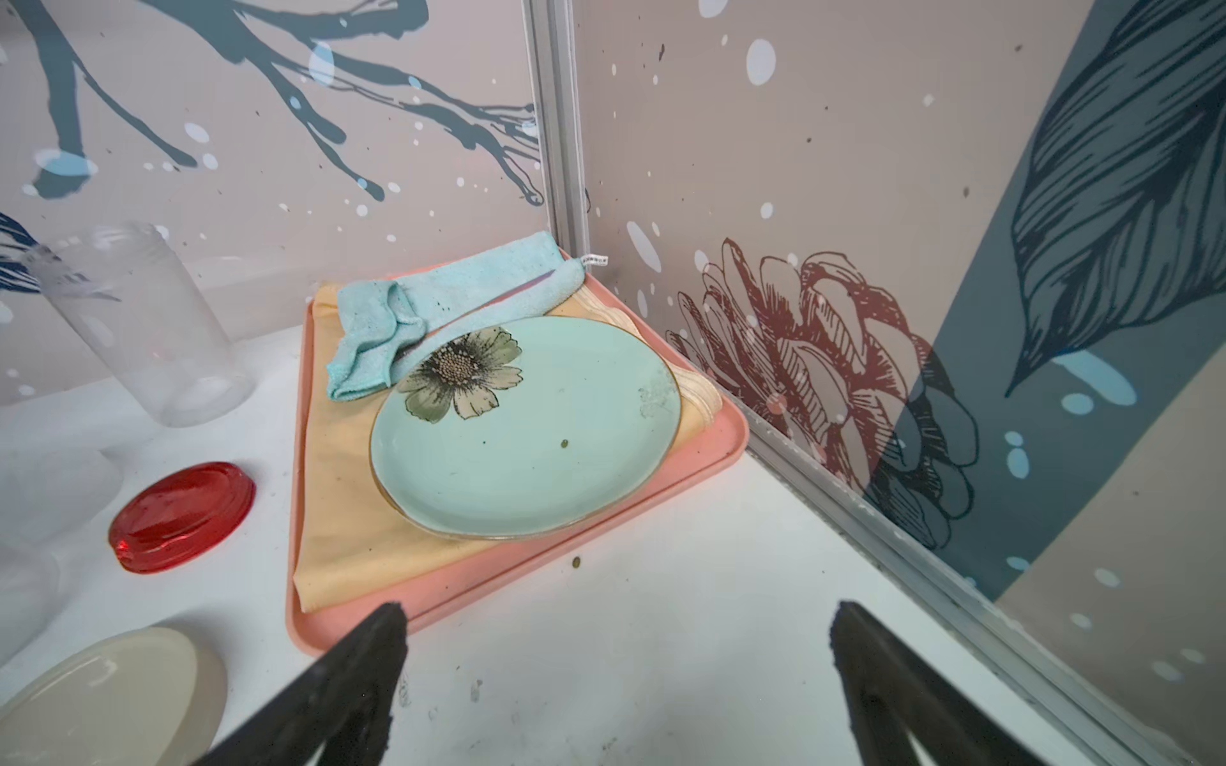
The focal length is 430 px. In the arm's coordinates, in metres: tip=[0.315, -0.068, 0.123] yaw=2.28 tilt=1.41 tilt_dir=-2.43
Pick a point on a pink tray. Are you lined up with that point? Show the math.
Pink tray: pixel (727, 431)
Spot straight below the gripper: below the picture
Offset right in the picture ≈ 0.072 m
Offset up in the picture ≈ 0.169 m
Picture right, in the arm's axes = (cos(yaw), sin(yaw)) = (cos(2.28), sin(2.28)) = (-0.651, 0.759)
Picture up, in the arm's axes = (-sin(yaw), cos(yaw)) = (-0.759, -0.651)
Move = offset right × picture right + offset up × picture up = 0.072 × (-0.651, 0.759) + 0.169 × (-0.759, -0.651) = (-0.175, -0.055) m
Goal = tip + move = (0.315, -0.068) + (-0.175, -0.055) = (0.140, -0.123) m
Distance to move = √((-0.175)² + (-0.055)²) = 0.183 m
Lined up (within 0.02 m)? 0.183 ≥ 0.02, so no
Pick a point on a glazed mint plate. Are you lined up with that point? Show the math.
Glazed mint plate: pixel (523, 438)
Spot straight below the gripper: below the picture
Offset right in the picture ≈ -0.062 m
Offset up in the picture ≈ 0.159 m
Picture right, in the arm's axes = (cos(yaw), sin(yaw)) = (cos(2.28), sin(2.28)) = (-0.651, 0.759)
Picture up, in the arm's axes = (-sin(yaw), cos(yaw)) = (-0.759, -0.651)
Move = offset right × picture right + offset up × picture up = -0.062 × (-0.651, 0.759) + 0.159 × (-0.759, -0.651) = (-0.080, -0.151) m
Goal = tip + move = (0.315, -0.068) + (-0.080, -0.151) = (0.235, -0.219) m
Distance to move = √((-0.080)² + (-0.151)²) = 0.171 m
Lined up (within 0.02 m)? 0.171 ≥ 0.02, so no
